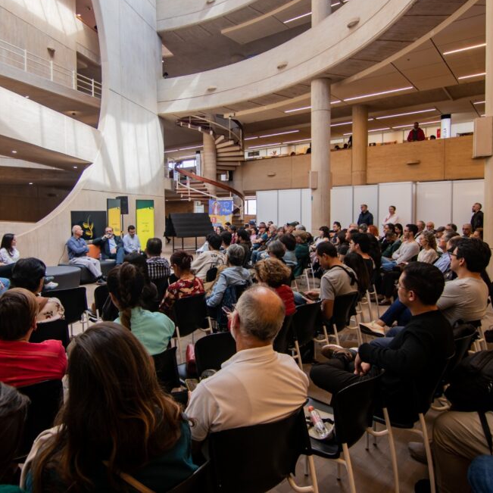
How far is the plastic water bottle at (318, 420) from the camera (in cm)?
185.9
